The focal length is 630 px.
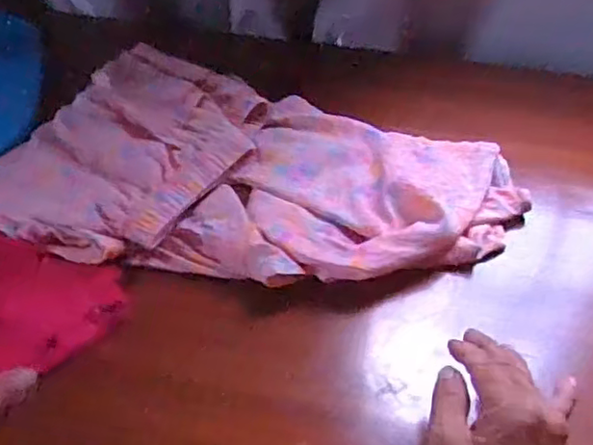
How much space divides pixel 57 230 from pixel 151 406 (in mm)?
149

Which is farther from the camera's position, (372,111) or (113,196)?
(372,111)

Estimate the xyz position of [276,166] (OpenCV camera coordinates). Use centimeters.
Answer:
(-1.7, -4.8, 54.2)

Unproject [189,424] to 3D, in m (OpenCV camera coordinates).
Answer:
(-0.079, 0.148, 0.459)

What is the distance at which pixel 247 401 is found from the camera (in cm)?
47.9

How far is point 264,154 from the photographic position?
0.55 metres

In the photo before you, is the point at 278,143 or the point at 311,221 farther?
the point at 278,143

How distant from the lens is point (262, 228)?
47.6 cm

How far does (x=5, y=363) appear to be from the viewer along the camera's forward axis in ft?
1.31

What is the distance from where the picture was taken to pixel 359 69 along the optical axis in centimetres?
73.8

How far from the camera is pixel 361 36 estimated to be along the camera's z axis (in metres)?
0.73

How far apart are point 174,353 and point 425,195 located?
22.7cm

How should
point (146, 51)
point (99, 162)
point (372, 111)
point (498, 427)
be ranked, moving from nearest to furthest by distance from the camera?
point (498, 427), point (99, 162), point (146, 51), point (372, 111)

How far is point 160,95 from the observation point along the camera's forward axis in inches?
22.72

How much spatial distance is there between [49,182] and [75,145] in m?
0.05

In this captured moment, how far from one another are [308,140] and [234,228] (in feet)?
0.42

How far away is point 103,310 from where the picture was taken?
445mm

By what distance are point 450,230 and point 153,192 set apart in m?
0.23

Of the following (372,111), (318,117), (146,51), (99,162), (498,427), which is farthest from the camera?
(372,111)

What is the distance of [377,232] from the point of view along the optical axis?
0.49 meters

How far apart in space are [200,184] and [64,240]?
0.11m

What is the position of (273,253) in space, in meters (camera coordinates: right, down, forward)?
(-0.016, 0.023, 0.457)
